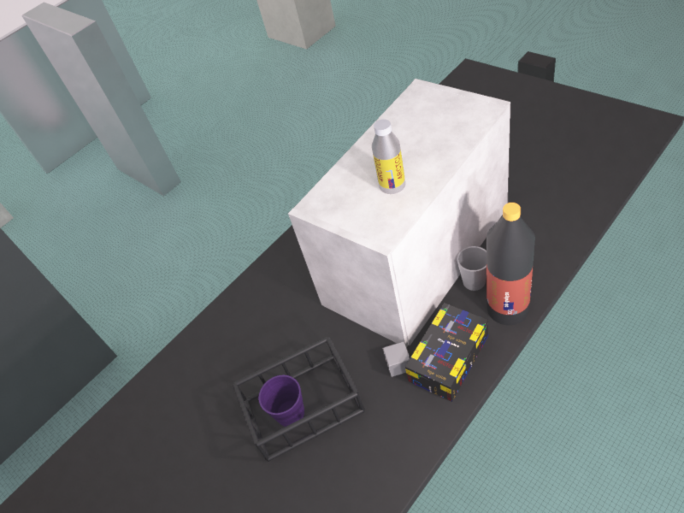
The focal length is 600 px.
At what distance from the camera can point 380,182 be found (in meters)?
1.145

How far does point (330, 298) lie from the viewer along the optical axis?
53.04 inches

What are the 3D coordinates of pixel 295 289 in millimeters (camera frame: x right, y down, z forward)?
(-112, 79, 1449)

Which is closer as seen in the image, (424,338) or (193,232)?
(424,338)

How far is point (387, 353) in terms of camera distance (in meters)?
1.236

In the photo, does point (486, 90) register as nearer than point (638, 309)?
Yes

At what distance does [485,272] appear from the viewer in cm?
130.0

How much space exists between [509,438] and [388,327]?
0.934m

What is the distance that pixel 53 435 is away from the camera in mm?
2292

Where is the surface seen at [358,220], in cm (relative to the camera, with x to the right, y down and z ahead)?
(3.1, -6.8, 112.5)

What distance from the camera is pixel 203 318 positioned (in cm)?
144.6

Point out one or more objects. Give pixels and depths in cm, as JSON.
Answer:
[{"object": "block", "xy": [396, 358], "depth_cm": 122.5}, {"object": "cup", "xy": [282, 399], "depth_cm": 124.9}, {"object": "bottle", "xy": [510, 267], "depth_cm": 112.9}]

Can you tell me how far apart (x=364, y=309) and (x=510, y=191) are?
529mm

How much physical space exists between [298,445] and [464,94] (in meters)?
0.811

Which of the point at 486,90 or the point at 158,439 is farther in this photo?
the point at 486,90

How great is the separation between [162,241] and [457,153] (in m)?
1.997

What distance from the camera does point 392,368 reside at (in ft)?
4.030

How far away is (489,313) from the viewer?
1.295 meters
